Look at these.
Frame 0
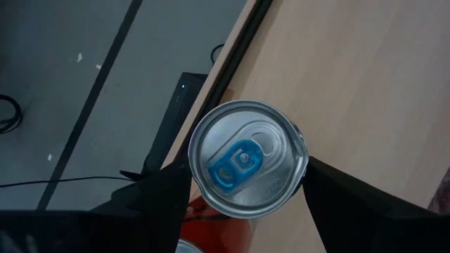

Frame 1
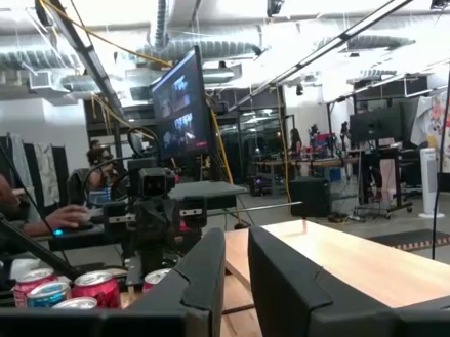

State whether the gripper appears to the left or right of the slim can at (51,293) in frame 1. right
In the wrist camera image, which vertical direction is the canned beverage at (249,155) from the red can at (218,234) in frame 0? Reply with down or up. up
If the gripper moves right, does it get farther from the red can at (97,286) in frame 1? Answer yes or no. Yes
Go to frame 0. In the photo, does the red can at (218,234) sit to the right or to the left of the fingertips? left
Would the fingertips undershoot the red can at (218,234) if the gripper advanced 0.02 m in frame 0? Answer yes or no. No
